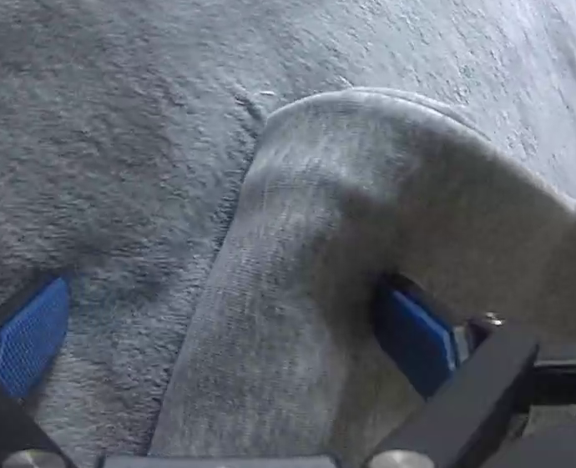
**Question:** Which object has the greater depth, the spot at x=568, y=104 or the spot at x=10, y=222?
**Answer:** the spot at x=568, y=104

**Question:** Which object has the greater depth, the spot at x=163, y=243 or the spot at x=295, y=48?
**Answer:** the spot at x=295, y=48

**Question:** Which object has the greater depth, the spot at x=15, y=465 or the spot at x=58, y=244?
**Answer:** the spot at x=58, y=244

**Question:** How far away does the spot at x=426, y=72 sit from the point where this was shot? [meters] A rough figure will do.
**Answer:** 0.26 metres

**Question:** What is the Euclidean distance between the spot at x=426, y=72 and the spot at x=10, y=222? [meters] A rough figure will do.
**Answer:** 0.19 metres

